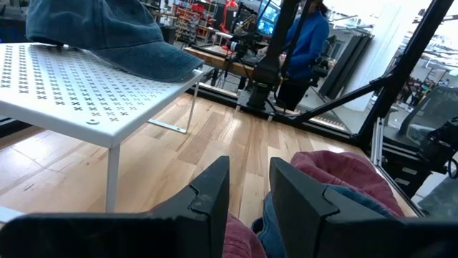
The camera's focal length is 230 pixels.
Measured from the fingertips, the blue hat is 0.308 m away.
